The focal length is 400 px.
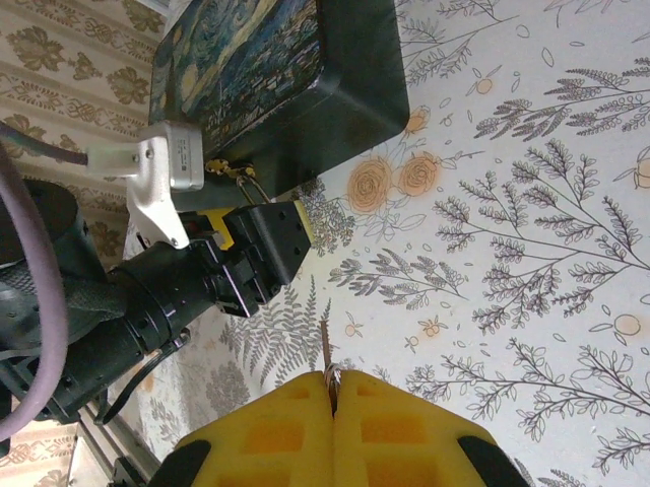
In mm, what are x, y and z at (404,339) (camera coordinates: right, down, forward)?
(48, 60, 248)

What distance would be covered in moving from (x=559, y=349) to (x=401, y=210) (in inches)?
4.80

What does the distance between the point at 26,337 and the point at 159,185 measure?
105 millimetres

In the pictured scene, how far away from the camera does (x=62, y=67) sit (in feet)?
2.10

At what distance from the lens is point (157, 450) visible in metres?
0.46

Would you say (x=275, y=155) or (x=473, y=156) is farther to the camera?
(x=275, y=155)

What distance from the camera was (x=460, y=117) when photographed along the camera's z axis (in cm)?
24.3

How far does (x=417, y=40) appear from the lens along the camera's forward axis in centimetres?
27.6

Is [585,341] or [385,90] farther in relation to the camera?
[385,90]

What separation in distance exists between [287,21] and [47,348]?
21.3cm

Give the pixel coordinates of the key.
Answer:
[325, 347]

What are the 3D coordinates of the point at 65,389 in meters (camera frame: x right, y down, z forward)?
(-0.134, 0.075, 0.201)

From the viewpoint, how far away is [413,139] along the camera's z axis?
0.27m

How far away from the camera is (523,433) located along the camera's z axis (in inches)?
7.56

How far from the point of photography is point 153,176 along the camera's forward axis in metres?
0.24

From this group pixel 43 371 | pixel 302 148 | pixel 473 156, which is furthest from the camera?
pixel 302 148

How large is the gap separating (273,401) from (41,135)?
2.418ft

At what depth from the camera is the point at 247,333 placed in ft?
1.20
